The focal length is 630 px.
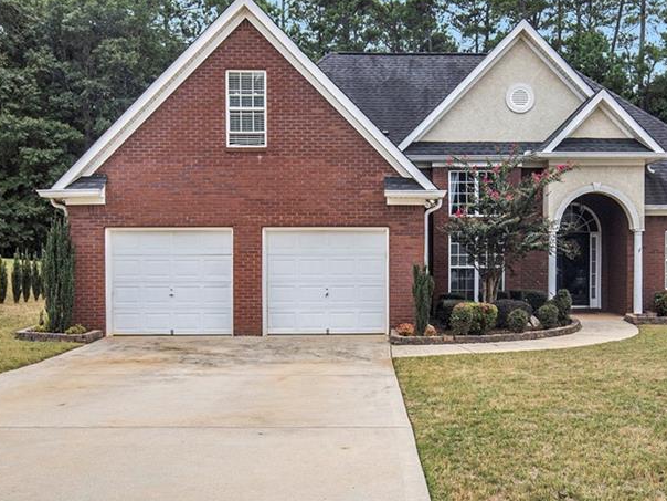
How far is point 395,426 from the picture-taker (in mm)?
6386

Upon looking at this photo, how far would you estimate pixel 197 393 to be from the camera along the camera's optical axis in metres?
8.42

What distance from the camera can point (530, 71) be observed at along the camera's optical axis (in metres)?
18.1

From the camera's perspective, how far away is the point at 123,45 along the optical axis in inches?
1638

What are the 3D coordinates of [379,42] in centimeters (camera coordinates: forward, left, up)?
(4494, -333, 1463)

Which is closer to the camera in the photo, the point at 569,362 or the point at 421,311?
the point at 569,362

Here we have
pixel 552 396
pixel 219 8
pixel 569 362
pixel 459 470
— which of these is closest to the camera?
pixel 459 470

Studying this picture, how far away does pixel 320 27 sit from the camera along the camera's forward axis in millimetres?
45456

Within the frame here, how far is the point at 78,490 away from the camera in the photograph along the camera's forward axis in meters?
4.95

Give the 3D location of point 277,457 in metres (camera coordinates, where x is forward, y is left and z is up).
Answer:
(5.54, 0.46, -1.77)

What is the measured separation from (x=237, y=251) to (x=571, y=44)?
32.5m

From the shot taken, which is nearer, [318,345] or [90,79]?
[318,345]

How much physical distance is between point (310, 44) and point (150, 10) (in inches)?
422

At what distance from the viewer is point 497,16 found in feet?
138

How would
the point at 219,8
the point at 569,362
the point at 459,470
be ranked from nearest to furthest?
1. the point at 459,470
2. the point at 569,362
3. the point at 219,8

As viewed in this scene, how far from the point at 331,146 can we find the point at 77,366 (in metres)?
6.48

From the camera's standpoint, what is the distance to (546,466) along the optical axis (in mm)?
4884

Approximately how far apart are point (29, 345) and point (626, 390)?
1050 cm

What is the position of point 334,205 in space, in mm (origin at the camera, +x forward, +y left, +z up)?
(13786, -49, 971)

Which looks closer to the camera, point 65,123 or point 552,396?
point 552,396

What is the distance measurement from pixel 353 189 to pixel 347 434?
8179mm

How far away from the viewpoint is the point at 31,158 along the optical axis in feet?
123

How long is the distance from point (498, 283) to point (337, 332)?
14.9ft
